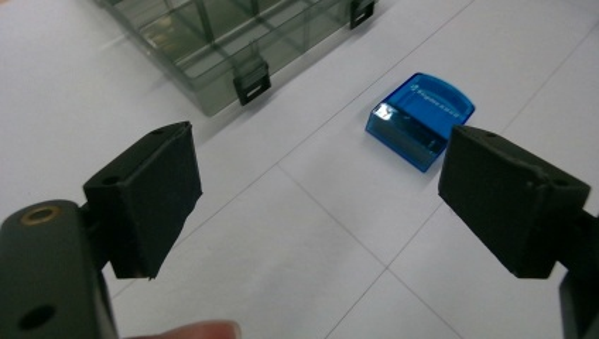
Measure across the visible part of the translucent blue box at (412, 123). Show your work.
Real size ~ 6.0 cm
Endpoints: (393, 149), (445, 82)
Size in pixels = sqrt((445 - 393)**2 + (149 - 82)**2) = 85 px
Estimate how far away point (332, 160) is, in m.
0.207
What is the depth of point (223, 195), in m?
0.195
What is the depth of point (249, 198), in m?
0.194
